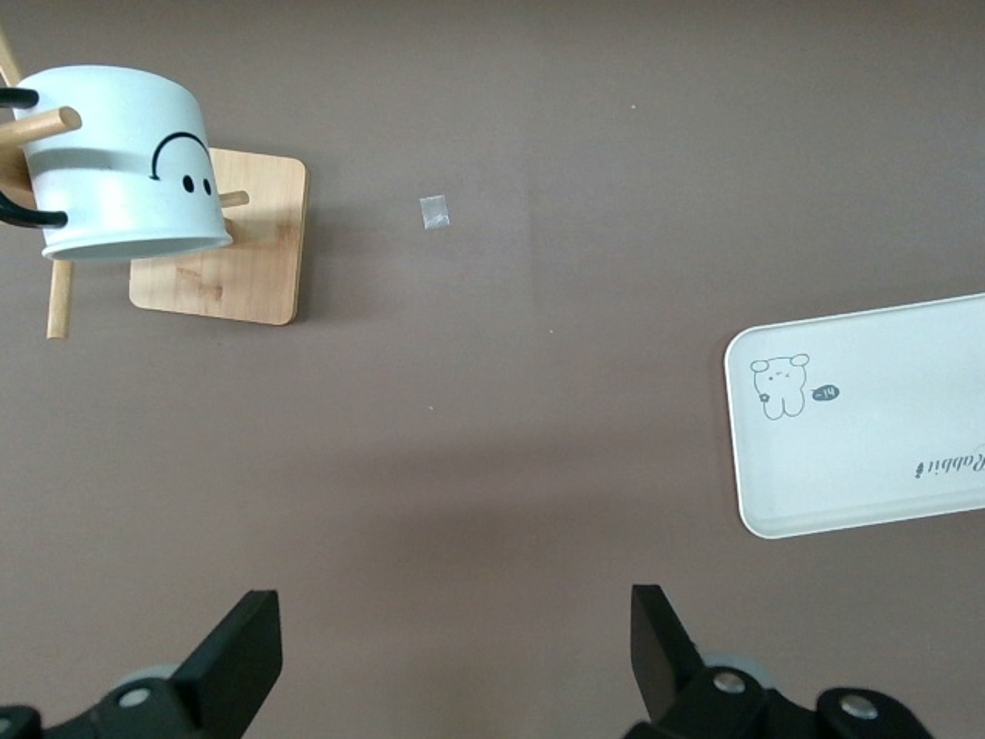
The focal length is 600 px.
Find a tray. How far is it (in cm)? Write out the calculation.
Position in the image: (856, 408)
Opposite edges: (849, 315), (878, 522)
Apparent size = sqrt((878 - 849)**2 + (522 - 315)**2) = 209 px
Actual size ~ 21.5 cm
Depth = focal length * actual size / apparent size = 600 * 21.5 / 209 = 61.7 cm
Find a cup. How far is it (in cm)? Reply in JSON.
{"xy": [125, 183], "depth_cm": 29.9}
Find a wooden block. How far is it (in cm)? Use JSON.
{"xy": [243, 280], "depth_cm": 57.2}
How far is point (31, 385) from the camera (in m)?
0.59
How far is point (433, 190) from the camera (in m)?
0.58
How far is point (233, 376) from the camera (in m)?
0.59
